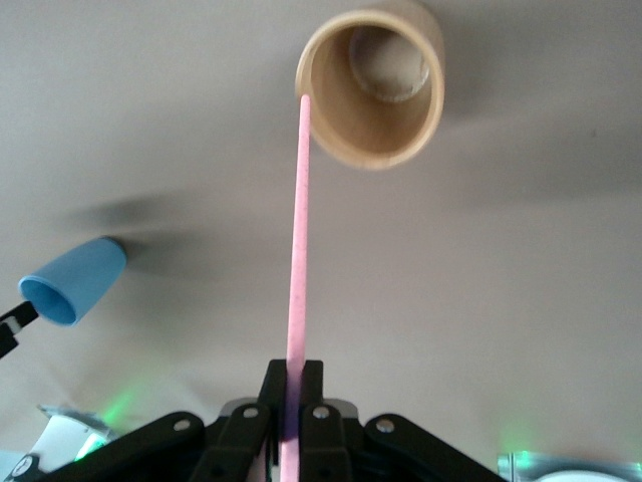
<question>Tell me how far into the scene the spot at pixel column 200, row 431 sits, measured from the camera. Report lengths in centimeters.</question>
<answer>11.0cm</answer>
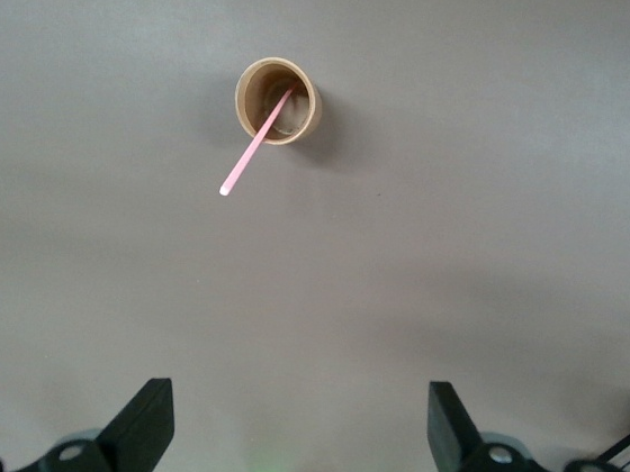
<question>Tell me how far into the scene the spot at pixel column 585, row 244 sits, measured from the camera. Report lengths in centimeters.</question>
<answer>56.0cm</answer>
